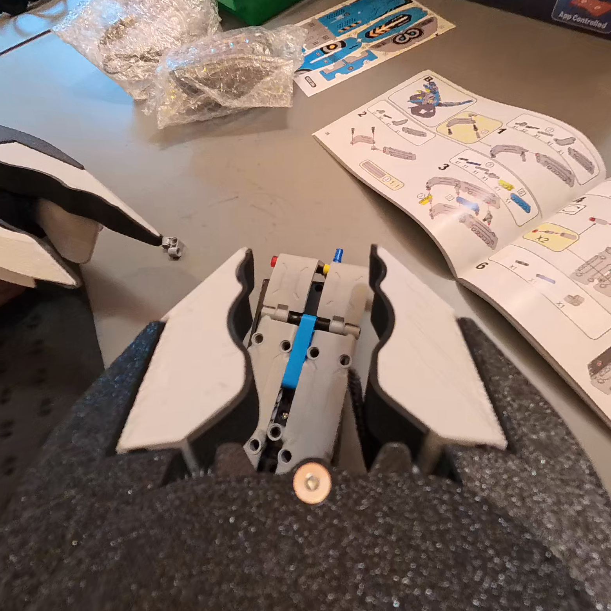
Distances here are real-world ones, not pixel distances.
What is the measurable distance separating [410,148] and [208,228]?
17.3 cm

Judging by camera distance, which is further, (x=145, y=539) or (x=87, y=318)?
(x=87, y=318)

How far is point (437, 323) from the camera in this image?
89 mm

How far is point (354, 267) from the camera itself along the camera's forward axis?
0.170 m

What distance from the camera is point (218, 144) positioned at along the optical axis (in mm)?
291

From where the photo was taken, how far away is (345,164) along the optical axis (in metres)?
0.247

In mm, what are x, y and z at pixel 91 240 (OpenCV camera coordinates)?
(-128, -41, 192)

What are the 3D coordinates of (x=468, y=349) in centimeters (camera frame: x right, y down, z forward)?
(4.3, 1.1, 8.1)

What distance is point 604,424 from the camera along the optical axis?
0.156 metres

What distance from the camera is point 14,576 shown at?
0.164 ft

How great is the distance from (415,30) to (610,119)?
0.664ft

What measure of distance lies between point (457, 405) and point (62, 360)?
237 mm

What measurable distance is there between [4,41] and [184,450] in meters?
0.735

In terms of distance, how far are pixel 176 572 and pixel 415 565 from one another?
1.27 inches

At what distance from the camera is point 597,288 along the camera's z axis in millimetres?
166

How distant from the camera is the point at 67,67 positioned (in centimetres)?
40.3

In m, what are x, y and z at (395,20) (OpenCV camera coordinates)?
(0.098, -0.309, 0.313)

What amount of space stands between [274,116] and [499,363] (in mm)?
300

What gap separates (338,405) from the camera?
151 millimetres
